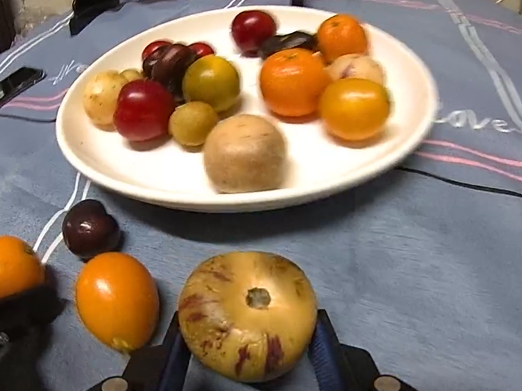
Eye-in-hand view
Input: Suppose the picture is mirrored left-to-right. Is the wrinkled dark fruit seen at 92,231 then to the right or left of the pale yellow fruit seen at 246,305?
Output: right
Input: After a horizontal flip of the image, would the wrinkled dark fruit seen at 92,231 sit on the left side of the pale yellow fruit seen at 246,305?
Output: no
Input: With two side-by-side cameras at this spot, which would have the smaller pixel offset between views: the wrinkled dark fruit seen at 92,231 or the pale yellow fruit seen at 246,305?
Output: the wrinkled dark fruit
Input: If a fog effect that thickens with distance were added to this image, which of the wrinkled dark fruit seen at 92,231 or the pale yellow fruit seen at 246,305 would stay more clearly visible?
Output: the pale yellow fruit
